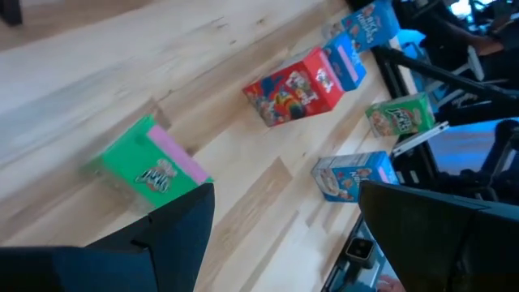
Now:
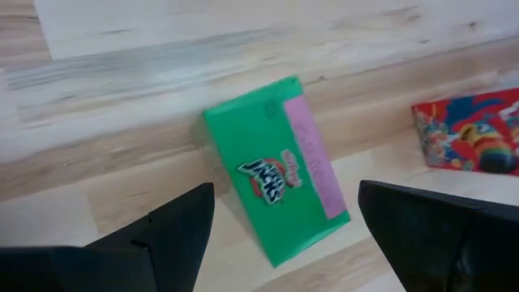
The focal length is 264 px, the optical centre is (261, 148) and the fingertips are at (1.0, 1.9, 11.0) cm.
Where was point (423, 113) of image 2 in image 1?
[251, 93]
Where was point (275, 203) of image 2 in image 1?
[166, 191]
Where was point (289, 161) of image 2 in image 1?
[164, 164]
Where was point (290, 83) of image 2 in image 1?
[146, 120]
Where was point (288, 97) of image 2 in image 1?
[148, 129]
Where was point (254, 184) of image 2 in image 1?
[149, 185]
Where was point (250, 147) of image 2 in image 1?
[138, 165]
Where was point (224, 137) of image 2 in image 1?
[120, 167]
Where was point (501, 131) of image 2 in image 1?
[291, 93]
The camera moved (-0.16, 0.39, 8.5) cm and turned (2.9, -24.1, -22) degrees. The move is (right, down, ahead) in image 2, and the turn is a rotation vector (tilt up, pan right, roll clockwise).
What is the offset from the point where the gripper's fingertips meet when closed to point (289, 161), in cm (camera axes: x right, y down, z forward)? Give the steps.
In image 1: (164, 164)
Lens distortion: small, but the parallax is too slight for a reliable depth
Estimated depth ~ 10.4 cm
Right of the camera = (x - centre x) * depth / focal length = (289 - 261) * 10.4 / 264 = 1.1 cm
Down from the camera = (y - centre y) * depth / focal length = (161 - 148) * 10.4 / 264 = 0.5 cm
From the fingertips = (right, down, depth) - fingertips = (1.1, 0.5, 10.4) - (1.0, 1.9, 11.0) = (0.1, -1.4, -0.6) cm
Is that point where the fingertips would close? maybe
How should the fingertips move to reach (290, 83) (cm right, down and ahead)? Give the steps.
In image 1: (146, 120)
Lens distortion: small
Without the rotation = (146, 120) rotated by (-2.9, 24.1, 22) degrees = (276, 117)
Disparity in y = 117 - 83 = 34 px
Pixels from centre = 117 - 148 = -31 px
Depth = (focal length * move down - pixels from centre * move ahead) / disparity = (264 * 0.39 - (-31) * 8.5) / 34 = (102.96 - (-263.5)) / 34 = 366.46 / 34 = 10.8 cm
Right of the camera = (x - centre x) * depth / focal length = (290 - 261) * 10.8 / 264 = 1.2 cm
Down from the camera = (y - centre y) * depth / focal length = (83 - 148) * 10.8 / 264 = -2.7 cm
From the fingertips = (right, down, depth) - fingertips = (1.2, -2.7, 10.8) - (1.0, 1.9, 11.0) = (0.2, -4.6, -0.2) cm
Is that point where the fingertips would close? no
